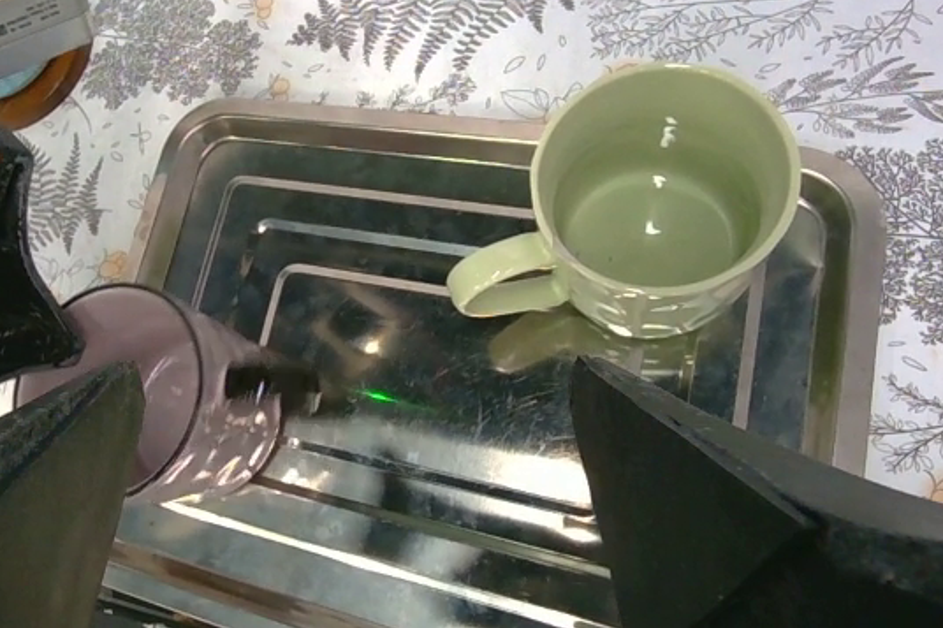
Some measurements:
- If a cover slid in from the right edge of the image, would the pale green cup at (665, 171) be hidden before or after the mauve cup at (224, 386)?
Options: before | after
- before
- Suppose the camera faces due south. Is the pale green cup at (665, 171) on the west or east side of the mauve cup at (224, 386)?
Options: east | west
- west
